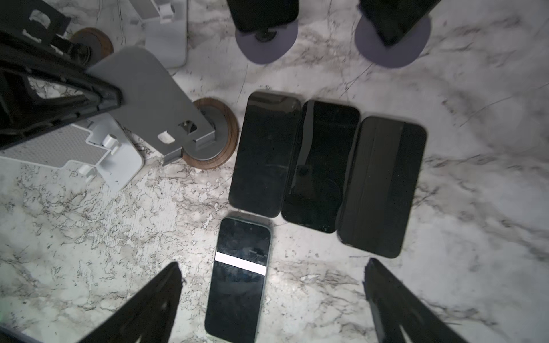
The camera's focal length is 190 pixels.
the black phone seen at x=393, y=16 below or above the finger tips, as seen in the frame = above
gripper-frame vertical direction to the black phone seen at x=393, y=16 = up
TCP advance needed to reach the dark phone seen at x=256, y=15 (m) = 0.186
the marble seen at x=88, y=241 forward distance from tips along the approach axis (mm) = 156
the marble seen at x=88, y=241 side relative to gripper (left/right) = left
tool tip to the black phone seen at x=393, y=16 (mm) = 232
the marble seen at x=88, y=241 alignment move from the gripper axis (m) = left: 0.273, then down: 0.145
